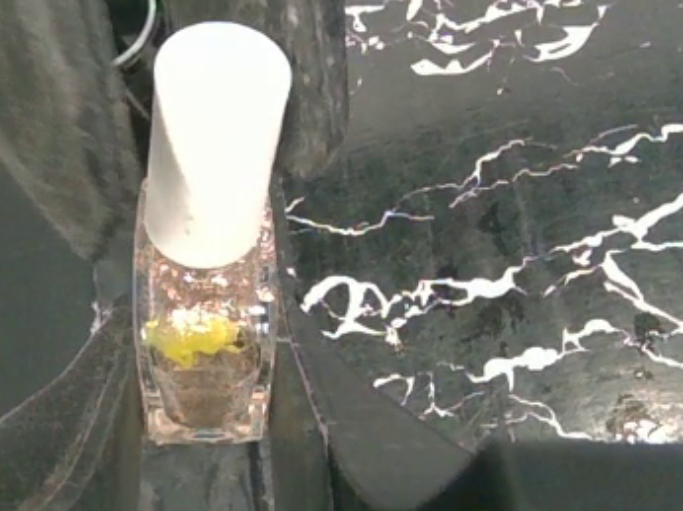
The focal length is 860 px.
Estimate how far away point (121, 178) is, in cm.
9.7
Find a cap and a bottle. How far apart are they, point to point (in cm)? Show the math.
Cap: pixel (224, 68), depth ~ 9.6 cm
Bottle: pixel (206, 255), depth ~ 11.4 cm
Difference in the image plane ~ 2.2 cm
Depth difference = 11.4 - 9.6 = 1.8 cm
Straight-line distance = sqrt(difference in the image plane**2 + depth difference**2) = sqrt(2.2**2 + 1.8**2) = 2.8 cm
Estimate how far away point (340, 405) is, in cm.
9.8
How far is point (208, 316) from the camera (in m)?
0.12
